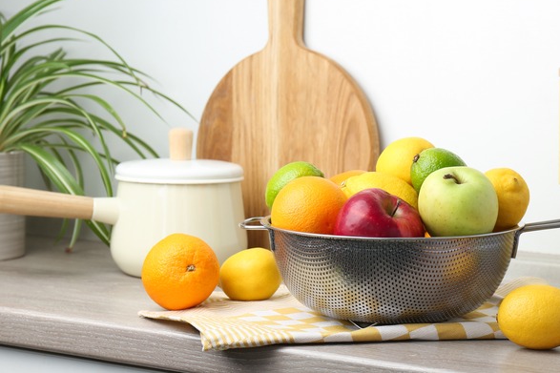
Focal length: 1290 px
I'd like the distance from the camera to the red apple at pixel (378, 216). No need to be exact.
115 cm
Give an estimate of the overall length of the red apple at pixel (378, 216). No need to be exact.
8 cm
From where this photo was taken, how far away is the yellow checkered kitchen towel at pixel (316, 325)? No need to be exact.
121 cm
